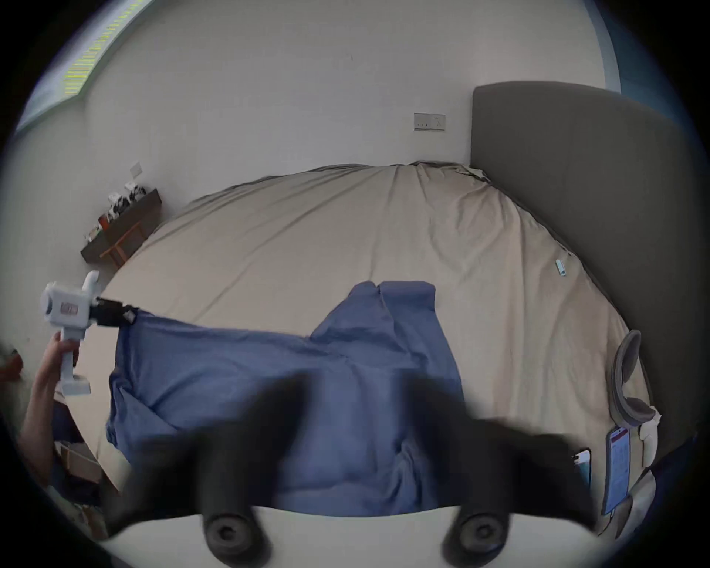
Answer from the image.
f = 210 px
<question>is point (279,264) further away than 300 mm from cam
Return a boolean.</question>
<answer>true</answer>
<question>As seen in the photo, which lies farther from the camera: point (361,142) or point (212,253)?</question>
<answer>point (361,142)</answer>
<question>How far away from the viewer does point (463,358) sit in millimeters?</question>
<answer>266 mm</answer>
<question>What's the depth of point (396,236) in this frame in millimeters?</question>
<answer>498 mm</answer>
